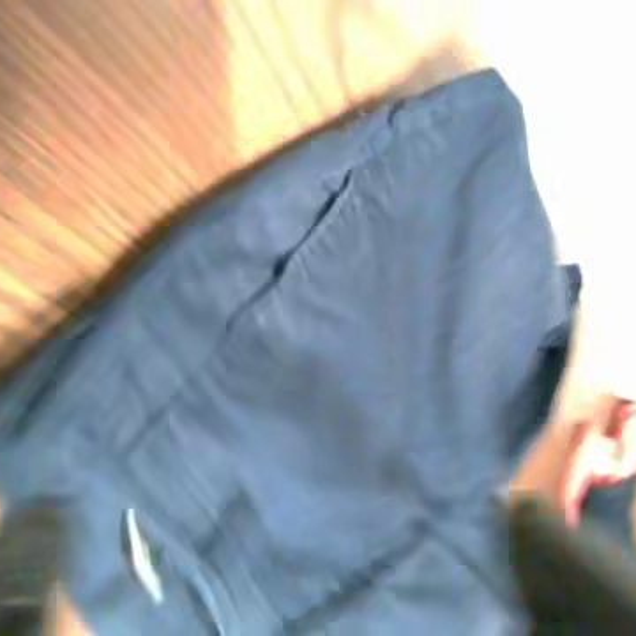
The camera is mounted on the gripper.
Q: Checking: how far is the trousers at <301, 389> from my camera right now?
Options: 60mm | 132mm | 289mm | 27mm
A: 289mm
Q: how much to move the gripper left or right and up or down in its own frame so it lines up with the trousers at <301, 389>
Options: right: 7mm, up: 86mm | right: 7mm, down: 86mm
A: right: 7mm, down: 86mm
